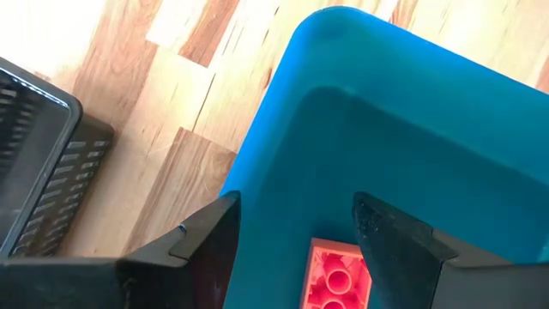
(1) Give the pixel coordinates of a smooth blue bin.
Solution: x=386, y=129
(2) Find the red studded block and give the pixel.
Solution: x=339, y=275
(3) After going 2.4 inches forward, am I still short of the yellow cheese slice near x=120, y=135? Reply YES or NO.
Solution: I don't see the yellow cheese slice anywhere in the frame.
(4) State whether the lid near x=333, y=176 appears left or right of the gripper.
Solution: This photo doesn't show any lid.
